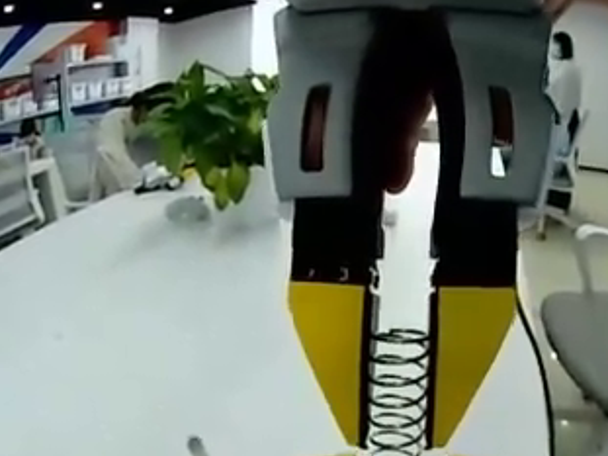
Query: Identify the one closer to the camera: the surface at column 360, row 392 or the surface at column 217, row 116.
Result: Looking at the surface at column 360, row 392 and the surface at column 217, row 116, what sits nearer the lens is the surface at column 360, row 392.
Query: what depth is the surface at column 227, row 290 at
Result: The estimated depth of the surface at column 227, row 290 from the camera is 59.7 centimetres.
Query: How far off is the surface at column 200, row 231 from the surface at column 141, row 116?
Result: Between the surface at column 141, row 116 and the surface at column 200, row 231, the distance is 100.8 centimetres.
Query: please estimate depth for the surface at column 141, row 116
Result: The distance between the camera and the surface at column 141, row 116 comes out to 160.6 centimetres.
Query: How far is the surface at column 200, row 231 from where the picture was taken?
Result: The camera sees the surface at column 200, row 231 at a depth of 85.5 centimetres.
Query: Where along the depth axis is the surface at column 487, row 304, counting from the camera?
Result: The camera depth at the surface at column 487, row 304 is 9.4 centimetres.
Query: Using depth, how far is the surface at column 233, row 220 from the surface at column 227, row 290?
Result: Taking depth into account, the surface at column 233, row 220 and the surface at column 227, row 290 are 25.2 centimetres apart.
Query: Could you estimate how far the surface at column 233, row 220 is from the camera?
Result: Measured from the camera, the surface at column 233, row 220 is 82.4 centimetres away.
